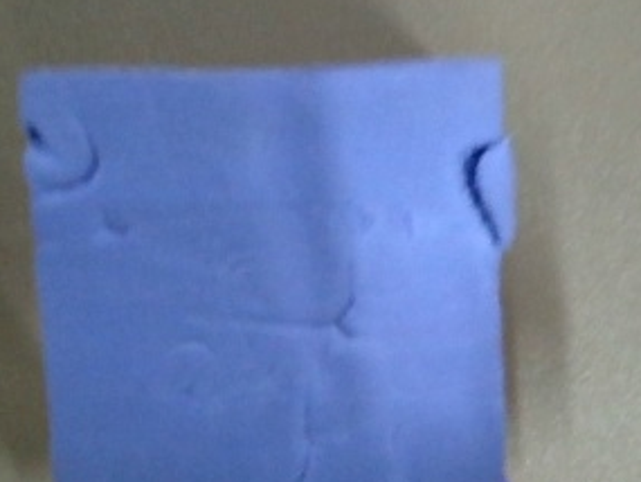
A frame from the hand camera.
Pixel 630,404 and pixel 262,208: which one is nearer to the camera? pixel 262,208
Pixel 432,161 and pixel 127,52: which one is nearer to the camera? pixel 432,161
Pixel 432,161 is how far from pixel 498,37? roughly 6.3 centimeters
What's the camera's distance to pixel 599,127? roughly 16.6 centimeters
